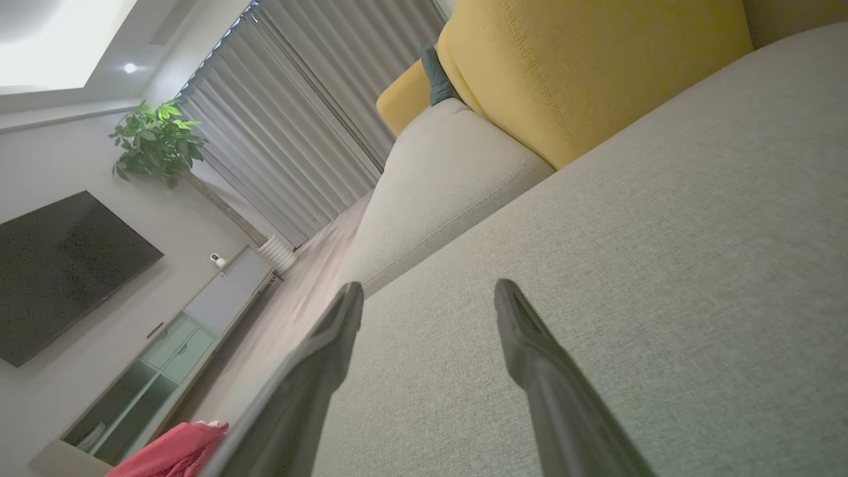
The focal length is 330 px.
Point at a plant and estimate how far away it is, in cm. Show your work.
Location: (155, 140)
Opposite edges: (121, 178), (184, 117)
Span in pixels = sqrt((184 - 121)^2 + (178 - 117)^2) = 88 px
Physical span: about 81.5 cm
Depth = focal length * physical span / span in pixels = 330 * 81.5 / 88 = 305.6 cm
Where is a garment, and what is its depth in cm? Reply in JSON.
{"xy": [176, 450], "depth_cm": 43.4}
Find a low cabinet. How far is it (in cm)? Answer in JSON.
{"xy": [165, 344], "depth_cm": 206.6}
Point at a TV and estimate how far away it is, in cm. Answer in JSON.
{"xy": [60, 264], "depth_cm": 203.7}
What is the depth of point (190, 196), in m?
3.31
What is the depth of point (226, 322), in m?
2.51
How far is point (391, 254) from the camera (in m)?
0.71
